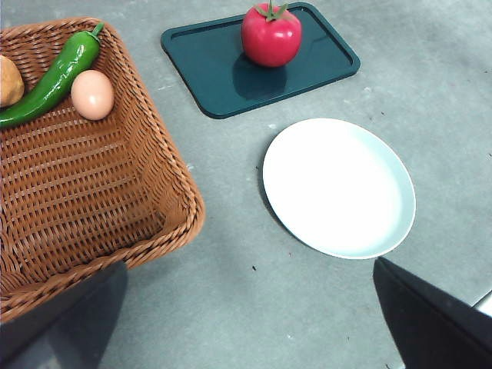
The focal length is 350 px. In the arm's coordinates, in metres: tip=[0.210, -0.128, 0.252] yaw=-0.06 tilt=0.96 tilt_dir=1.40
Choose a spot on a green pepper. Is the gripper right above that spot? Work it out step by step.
Green pepper: pixel (53, 76)
Going straight down, the gripper lands at: (216, 361)
Error right in the image ~ -0.191 m
Error up in the image ~ 0.263 m
Image right, in the arm's axes = (cos(yaw), sin(yaw)) = (cos(-0.06), sin(-0.06)) = (0.998, -0.060)
Image up, in the arm's axes = (-sin(yaw), cos(yaw)) = (0.060, 0.998)
Move = error right * image right + error up * image up = -0.191 * (0.998, -0.060) + 0.263 * (0.060, 0.998) = (-0.175, 0.274) m
Target = tip + move = (0.210, -0.128) + (-0.175, 0.274) = (0.035, 0.146) m
Distance to move = sqrt((-0.175)**2 + 0.274**2) = 0.325 m
Lined up (within 0.02 m)? 0.325 >= 0.02, so no
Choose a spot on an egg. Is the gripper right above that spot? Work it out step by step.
Egg: pixel (92, 94)
Going straight down, the gripper lands at: (216, 361)
Error right in the image ~ -0.147 m
Error up in the image ~ 0.243 m
Image right, in the arm's axes = (cos(yaw), sin(yaw)) = (cos(-0.06), sin(-0.06)) = (0.998, -0.060)
Image up, in the arm's axes = (-sin(yaw), cos(yaw)) = (0.060, 0.998)
Move = error right * image right + error up * image up = -0.147 * (0.998, -0.060) + 0.243 * (0.060, 0.998) = (-0.132, 0.251) m
Target = tip + move = (0.210, -0.128) + (-0.132, 0.251) = (0.078, 0.123) m
Distance to move = sqrt((-0.132)**2 + 0.251**2) = 0.284 m
Lined up (within 0.02 m)? 0.284 >= 0.02, so no
